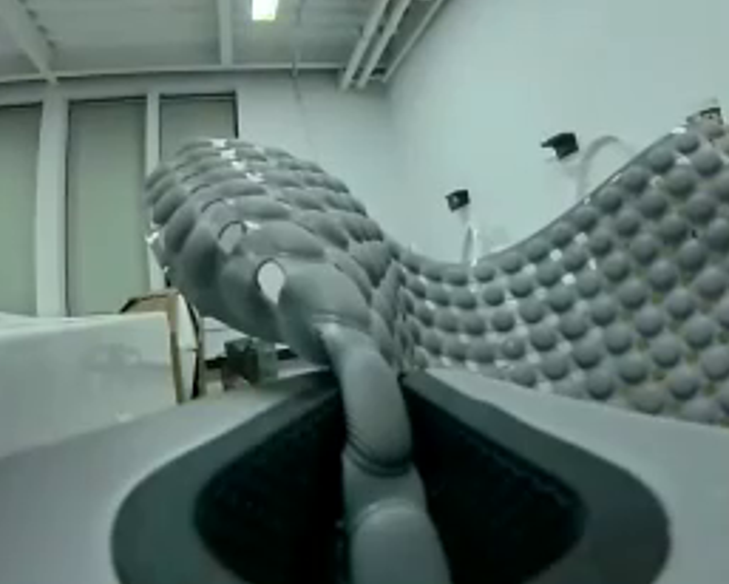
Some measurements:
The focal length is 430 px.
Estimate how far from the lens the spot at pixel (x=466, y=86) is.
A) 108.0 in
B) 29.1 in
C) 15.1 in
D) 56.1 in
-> A
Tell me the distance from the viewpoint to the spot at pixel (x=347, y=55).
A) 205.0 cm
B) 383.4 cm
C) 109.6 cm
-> B
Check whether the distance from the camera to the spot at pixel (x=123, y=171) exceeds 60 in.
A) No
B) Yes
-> B
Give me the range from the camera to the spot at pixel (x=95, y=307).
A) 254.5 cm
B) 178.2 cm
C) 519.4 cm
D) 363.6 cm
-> D
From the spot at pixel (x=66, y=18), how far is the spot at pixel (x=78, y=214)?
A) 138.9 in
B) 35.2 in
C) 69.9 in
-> C
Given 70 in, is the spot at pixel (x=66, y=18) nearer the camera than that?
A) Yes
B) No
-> B
